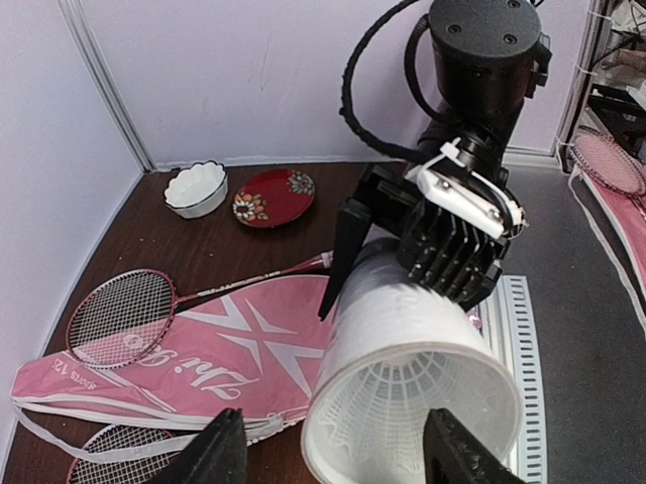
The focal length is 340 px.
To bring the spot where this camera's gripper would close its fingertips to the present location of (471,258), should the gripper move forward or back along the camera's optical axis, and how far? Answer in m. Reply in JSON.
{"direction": "forward", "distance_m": 0.026}

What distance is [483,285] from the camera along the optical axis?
0.402 ft

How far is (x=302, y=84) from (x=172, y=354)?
0.543 metres

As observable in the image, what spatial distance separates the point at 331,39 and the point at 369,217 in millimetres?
499

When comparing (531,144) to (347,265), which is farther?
(531,144)

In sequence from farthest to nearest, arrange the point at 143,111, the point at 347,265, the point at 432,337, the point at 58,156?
the point at 143,111, the point at 58,156, the point at 347,265, the point at 432,337

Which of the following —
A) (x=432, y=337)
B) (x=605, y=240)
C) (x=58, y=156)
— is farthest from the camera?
(x=58, y=156)

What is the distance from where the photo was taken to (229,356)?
0.434 metres

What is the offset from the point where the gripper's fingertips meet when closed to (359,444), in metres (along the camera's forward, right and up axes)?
(0.016, 0.009, -0.016)

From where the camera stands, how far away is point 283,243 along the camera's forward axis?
56.2cm

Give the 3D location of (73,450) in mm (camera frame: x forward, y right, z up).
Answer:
(351, -393, -300)

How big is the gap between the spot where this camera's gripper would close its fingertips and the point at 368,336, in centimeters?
3.0

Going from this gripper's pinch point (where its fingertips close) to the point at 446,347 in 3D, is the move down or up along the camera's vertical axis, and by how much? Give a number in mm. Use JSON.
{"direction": "up", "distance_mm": 27}

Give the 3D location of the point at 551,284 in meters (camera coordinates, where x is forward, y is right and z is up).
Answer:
(0.441, 0.334, -0.049)

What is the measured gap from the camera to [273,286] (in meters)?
0.491

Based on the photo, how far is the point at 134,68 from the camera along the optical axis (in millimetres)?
600

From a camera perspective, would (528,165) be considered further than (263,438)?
Yes

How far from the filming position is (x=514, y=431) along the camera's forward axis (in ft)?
0.281

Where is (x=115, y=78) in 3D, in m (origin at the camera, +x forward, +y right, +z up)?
(0.618, -0.511, 0.412)

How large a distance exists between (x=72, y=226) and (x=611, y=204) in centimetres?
110.4

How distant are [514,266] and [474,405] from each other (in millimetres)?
434

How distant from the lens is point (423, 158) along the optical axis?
202 mm

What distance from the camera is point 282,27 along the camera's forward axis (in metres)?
0.527

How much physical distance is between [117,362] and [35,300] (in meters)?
0.265

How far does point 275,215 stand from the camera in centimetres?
59.8

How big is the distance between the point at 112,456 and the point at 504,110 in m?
0.576

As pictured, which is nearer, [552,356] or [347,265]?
[347,265]
